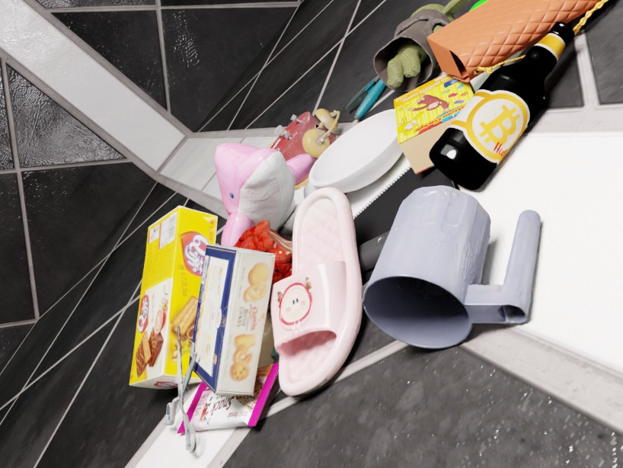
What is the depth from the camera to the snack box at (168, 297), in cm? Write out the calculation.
Edges: (185, 207), (159, 388)
True span across the view ~ 25.0 cm
Span in the image = sqrt((185 - 159)**2 + (388 - 207)**2) = 183 px
Focal length ~ 700 px
Distance from the camera = focal length * true span / span in the image = 700 * 25.0 / 183 = 95.6 cm
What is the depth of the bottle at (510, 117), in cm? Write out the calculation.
Edges: (567, 24), (449, 178)
True span across the view ~ 18.7 cm
Span in the image = sqrt((567 - 449)**2 + (178 - 24)**2) = 194 px
Distance from the camera = focal length * true span / span in the image = 700 * 18.7 / 194 = 67.5 cm
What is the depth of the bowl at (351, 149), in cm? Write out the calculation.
Edges: (306, 191), (396, 131)
True span across the view ~ 13.8 cm
Span in the image = sqrt((396 - 306)**2 + (191 - 131)**2) = 108 px
Distance from the camera = focal length * true span / span in the image = 700 * 13.8 / 108 = 89.4 cm
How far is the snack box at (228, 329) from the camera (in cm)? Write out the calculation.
Edges: (241, 248), (220, 394)
True span across the view ~ 15.8 cm
Span in the image = sqrt((241 - 220)**2 + (394 - 248)**2) = 148 px
Distance from the camera = focal length * true span / span in the image = 700 * 15.8 / 148 = 74.7 cm
